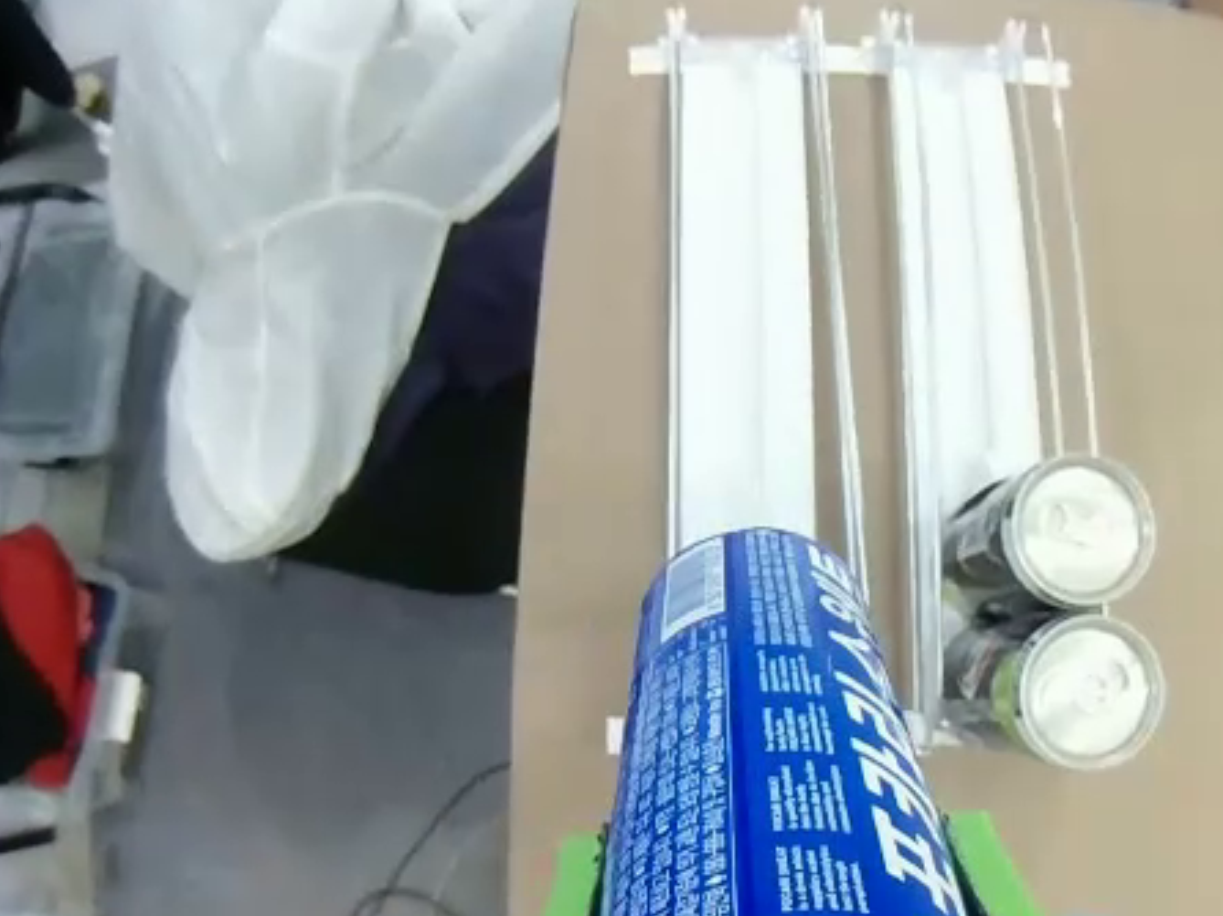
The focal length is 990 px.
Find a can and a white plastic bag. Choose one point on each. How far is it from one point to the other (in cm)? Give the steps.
Can: at (1062, 530), depth: about 33.7 cm
White plastic bag: at (338, 78), depth: about 73.1 cm
Gap in the image plane: about 64.0 cm
Depth gap = 73.1 - 33.7 = 39.4 cm
Distance = sqrt(gap in the image plane^2 + depth gap^2) = sqrt(64.0^2 + 39.4^2) = 75.2 cm
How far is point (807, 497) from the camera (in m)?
0.479
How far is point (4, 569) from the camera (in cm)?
112.3
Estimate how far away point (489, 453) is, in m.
0.975
